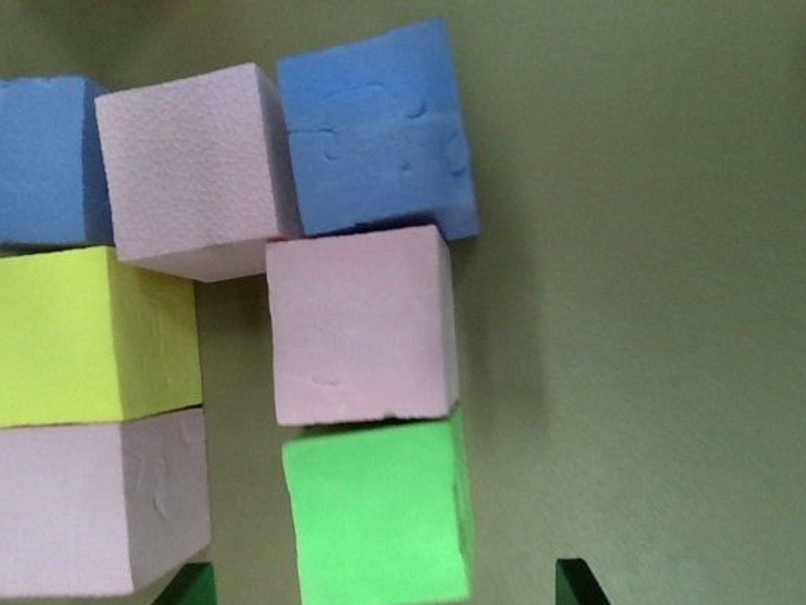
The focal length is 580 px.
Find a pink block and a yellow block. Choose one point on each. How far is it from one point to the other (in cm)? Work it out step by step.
Pink block: at (359, 304), depth ~ 19.4 cm
Yellow block: at (82, 336), depth ~ 20.7 cm
Gap in the image plane ~ 10.2 cm
Depth gap = 20.7 - 19.4 = 1.3 cm
Distance = sqrt(gap in the image plane**2 + depth gap**2) = sqrt(10.2**2 + 1.3**2) = 10.3 cm
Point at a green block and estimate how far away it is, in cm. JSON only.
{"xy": [380, 495], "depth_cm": 19.4}
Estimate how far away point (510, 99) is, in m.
0.24
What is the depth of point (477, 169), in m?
0.25
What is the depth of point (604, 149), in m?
0.24
